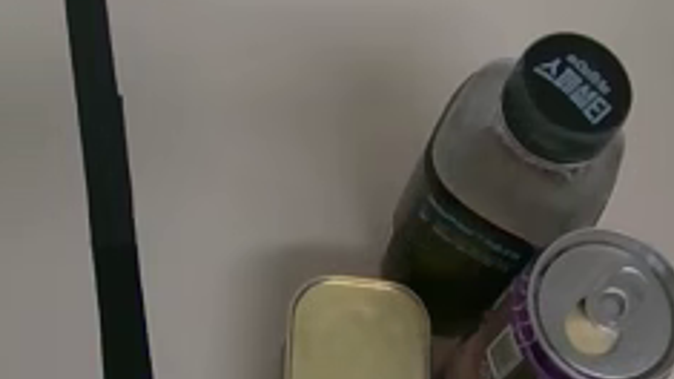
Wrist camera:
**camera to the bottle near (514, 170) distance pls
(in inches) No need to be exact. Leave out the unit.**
15

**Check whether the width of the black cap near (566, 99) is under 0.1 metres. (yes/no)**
yes

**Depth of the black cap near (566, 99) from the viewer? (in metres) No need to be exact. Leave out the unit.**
0.36

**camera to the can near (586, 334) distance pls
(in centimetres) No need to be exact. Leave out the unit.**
35

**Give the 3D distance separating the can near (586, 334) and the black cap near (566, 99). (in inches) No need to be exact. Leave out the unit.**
3

